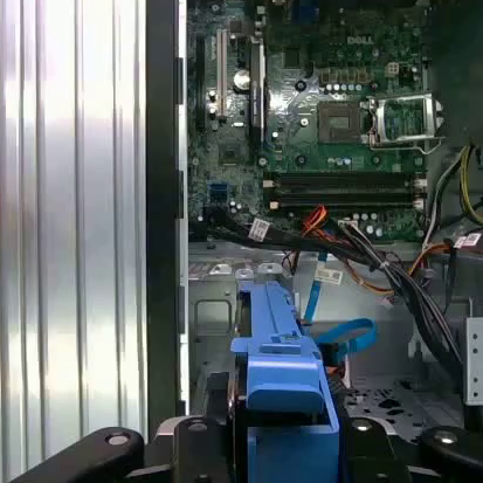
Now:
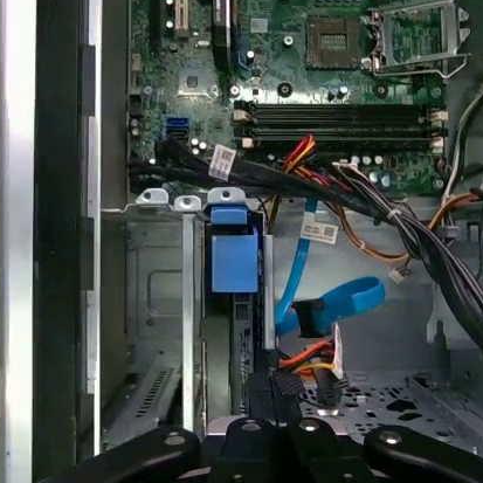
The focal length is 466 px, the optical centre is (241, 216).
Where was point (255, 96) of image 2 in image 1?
[278, 166]
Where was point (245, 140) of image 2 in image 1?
[272, 203]
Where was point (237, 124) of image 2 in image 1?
[266, 190]
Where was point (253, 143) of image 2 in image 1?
[278, 205]
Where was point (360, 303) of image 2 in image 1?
[361, 343]
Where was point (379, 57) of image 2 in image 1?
[375, 135]
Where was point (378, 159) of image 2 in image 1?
[373, 216]
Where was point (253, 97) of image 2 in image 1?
[276, 167]
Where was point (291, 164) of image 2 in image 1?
[309, 228]
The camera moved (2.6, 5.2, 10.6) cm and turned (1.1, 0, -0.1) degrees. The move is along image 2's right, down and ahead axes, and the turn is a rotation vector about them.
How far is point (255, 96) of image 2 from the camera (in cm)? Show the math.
In image 1: (278, 166)
Lens distortion: small
Without the rotation = (278, 166) rotated by (-1.1, 0, 0.1) degrees = (278, 175)
Parallax in y = 175 - 96 = 79 px
Pixels from centre = 175 - 216 = -41 px
Depth = (focal length * move down - pixels from centre * move ahead) / parallax = (466 * 5.2 - (-41) * 10.6) / 79 = (2423.2 - (-434.6)) / 79 = 2857.8 / 79 = 36.2 cm
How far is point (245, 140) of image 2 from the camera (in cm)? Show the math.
In image 1: (272, 203)
Lens distortion: small
Without the rotation = (272, 203) rotated by (-1.1, 0, 0.1) degrees = (272, 212)
Parallax in y = 212 - 140 = 72 px
Pixels from centre = 212 - 216 = -4 px
Depth = (focal length * move down - pixels from centre * move ahead) / parallax = (466 * 5.2 - (-4) * 10.6) / 72 = (2423.2 - (-42.4)) / 72 = 2465.6 / 72 = 34.2 cm
